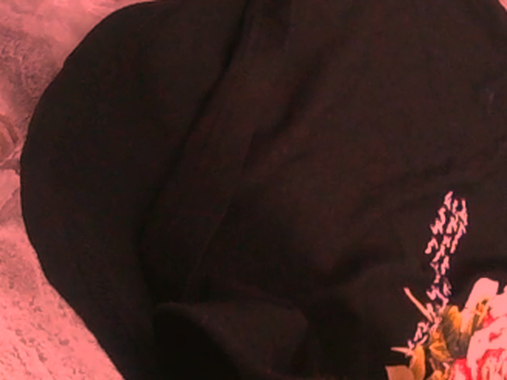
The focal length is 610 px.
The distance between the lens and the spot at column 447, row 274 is thirty-eight centimetres.
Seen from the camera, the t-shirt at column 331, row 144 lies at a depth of thirty-four centimetres.
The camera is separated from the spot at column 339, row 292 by thirty-two centimetres.
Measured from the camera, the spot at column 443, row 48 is forty-one centimetres away.
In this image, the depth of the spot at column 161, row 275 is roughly twenty-eight centimetres.
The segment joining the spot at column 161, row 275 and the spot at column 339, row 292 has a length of ten centimetres.
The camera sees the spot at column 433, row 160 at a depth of thirty-nine centimetres.
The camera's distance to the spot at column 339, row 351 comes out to thirty-three centimetres.
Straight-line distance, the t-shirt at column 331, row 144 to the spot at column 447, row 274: twelve centimetres.
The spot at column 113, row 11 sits twenty-nine centimetres from the camera.
